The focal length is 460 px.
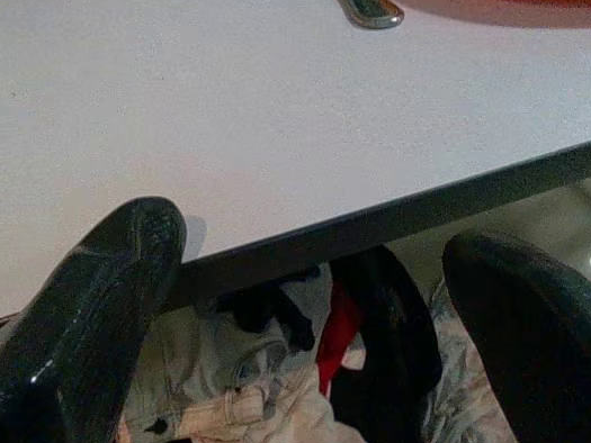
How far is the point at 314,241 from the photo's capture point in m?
0.127

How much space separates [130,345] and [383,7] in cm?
16.4

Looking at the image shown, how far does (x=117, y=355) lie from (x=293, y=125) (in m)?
0.095

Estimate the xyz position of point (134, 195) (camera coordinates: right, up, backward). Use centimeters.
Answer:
(-4.5, 0.7, -12.5)

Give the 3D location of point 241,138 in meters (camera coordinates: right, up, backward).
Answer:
(-0.017, 0.026, -0.141)

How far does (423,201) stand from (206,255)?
6.4 centimetres

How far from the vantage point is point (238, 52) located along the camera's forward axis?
0.166 metres

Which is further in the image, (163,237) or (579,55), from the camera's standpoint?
(579,55)

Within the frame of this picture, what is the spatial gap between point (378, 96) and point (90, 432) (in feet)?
0.429

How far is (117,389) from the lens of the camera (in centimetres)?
7.1

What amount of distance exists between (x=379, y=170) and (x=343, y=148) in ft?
0.043

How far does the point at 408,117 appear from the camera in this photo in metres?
0.150

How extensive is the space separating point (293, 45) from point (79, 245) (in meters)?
0.126

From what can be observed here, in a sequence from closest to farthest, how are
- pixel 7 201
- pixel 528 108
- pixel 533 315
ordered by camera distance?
pixel 533 315 < pixel 7 201 < pixel 528 108

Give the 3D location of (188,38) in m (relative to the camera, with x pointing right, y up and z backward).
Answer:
(-0.041, 0.070, -0.169)

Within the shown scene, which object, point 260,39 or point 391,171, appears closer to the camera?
point 391,171

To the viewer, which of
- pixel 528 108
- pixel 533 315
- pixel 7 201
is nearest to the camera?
pixel 533 315

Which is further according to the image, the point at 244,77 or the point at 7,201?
the point at 244,77

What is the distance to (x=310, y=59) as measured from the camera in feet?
0.545

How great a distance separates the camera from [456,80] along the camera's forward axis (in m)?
0.163

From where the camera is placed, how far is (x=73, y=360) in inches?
2.30

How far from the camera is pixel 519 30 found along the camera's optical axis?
182 mm

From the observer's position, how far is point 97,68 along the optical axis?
0.156 meters
